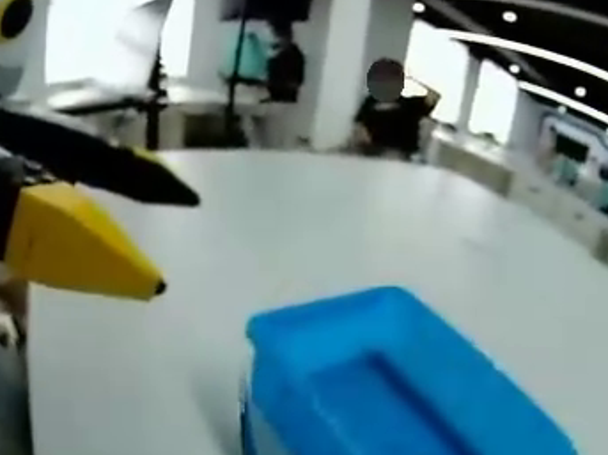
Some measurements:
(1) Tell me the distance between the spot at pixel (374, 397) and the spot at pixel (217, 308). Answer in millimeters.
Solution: Approx. 134 millimeters.
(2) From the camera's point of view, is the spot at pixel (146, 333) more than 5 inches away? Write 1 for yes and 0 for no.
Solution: 1
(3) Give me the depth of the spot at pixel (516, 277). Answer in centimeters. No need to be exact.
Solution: Approx. 48 centimeters.
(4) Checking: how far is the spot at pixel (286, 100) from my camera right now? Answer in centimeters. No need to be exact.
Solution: Approx. 232 centimeters.
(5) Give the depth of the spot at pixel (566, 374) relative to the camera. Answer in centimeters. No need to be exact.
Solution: Approx. 29 centimeters.
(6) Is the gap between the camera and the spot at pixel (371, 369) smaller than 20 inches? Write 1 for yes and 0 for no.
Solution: 1
